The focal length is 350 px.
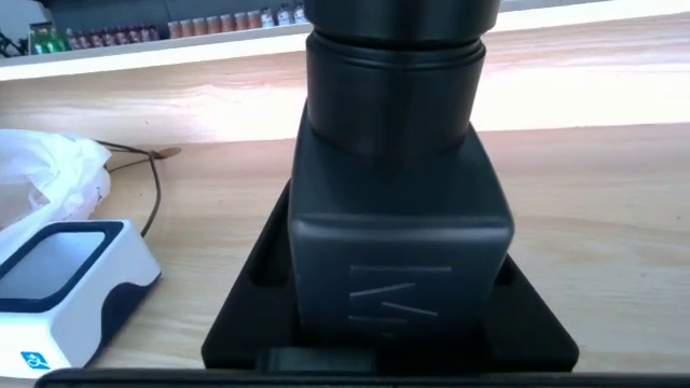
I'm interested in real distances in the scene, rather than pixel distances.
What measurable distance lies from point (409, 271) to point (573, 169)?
1.450ft

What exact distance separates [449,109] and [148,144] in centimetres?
74.8

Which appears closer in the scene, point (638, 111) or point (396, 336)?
point (396, 336)

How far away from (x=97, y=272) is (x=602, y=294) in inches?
15.64

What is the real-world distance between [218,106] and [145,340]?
1.392 feet

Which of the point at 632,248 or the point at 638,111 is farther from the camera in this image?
the point at 638,111

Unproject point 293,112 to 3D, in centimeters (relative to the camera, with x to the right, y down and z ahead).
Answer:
(-8.1, -14.0, 59.1)

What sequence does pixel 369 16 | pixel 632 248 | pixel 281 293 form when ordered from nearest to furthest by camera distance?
pixel 369 16
pixel 281 293
pixel 632 248

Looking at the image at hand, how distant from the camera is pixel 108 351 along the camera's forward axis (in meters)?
0.293

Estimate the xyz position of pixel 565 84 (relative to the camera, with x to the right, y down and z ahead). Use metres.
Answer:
(0.298, -0.151, 0.475)

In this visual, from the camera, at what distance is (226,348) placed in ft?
0.224

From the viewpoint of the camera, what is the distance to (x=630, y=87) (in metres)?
0.462

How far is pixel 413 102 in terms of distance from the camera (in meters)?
0.062

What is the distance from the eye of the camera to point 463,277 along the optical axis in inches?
2.47

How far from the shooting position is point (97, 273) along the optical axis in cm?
28.7

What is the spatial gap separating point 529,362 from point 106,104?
79.2 centimetres

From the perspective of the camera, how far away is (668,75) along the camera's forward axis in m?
0.446

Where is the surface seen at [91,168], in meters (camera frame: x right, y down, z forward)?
(-0.335, -0.038, 0.474)

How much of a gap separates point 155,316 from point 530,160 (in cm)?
45.0

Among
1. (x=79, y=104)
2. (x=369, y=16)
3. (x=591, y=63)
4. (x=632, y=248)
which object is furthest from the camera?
(x=79, y=104)

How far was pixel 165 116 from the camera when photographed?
652mm

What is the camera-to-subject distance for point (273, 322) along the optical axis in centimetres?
7.3

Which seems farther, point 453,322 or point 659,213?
point 659,213
